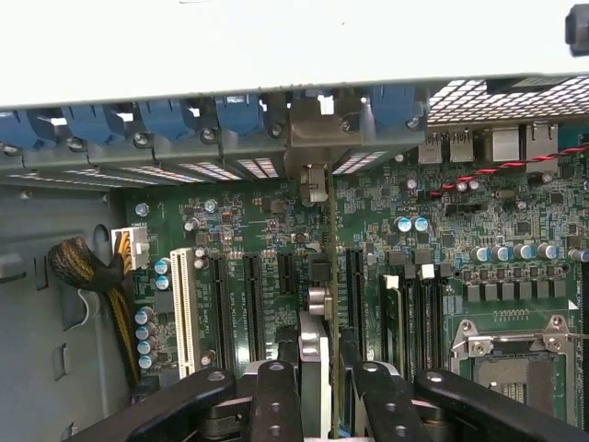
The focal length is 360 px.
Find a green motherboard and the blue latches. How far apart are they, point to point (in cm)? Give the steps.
Green motherboard: at (266, 231), depth ~ 21.9 cm
Blue latches: at (170, 116), depth ~ 9.6 cm
Gap across the image ~ 3.6 cm
Depth gap = 21.9 - 9.6 = 12.3 cm
Straight-line distance = sqrt(gap across the image**2 + depth gap**2) = sqrt(3.6**2 + 12.3**2) = 12.8 cm
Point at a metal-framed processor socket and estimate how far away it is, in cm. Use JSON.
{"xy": [515, 360], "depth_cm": 22.0}
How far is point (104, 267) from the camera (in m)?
0.16
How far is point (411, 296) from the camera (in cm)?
21.8
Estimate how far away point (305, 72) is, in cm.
6.7
